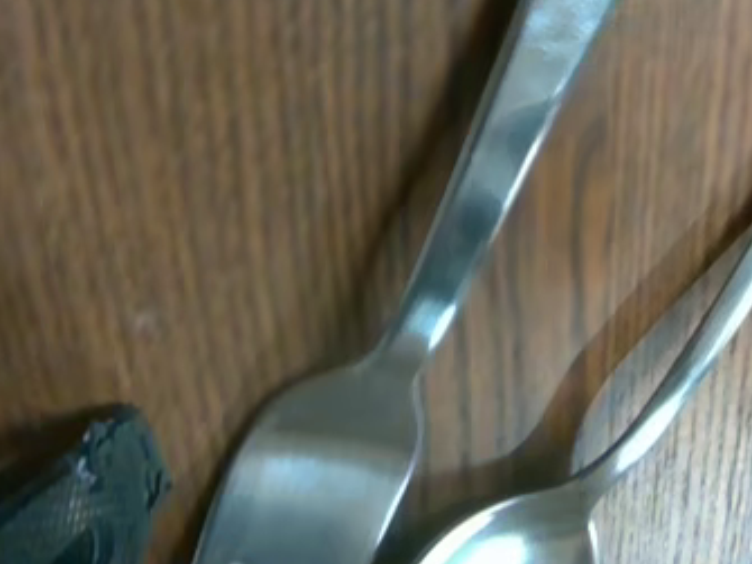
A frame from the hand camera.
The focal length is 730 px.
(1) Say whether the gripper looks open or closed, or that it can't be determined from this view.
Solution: Can't be determined
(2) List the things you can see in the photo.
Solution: A metal fork, a metal spoon and a dark, worn-looking object at the lower left are on or above a wooden surface.
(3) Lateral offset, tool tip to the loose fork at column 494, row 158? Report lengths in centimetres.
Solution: 0.4 centimetres to the right.
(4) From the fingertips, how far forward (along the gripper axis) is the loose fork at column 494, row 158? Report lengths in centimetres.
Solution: 1.4 centimetres.
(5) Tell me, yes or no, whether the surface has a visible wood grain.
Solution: Yes, it does
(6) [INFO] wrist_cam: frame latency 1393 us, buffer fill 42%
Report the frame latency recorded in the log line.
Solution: The frame latency recorded is 1393 us.
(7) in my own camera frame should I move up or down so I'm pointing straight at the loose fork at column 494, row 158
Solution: Up.
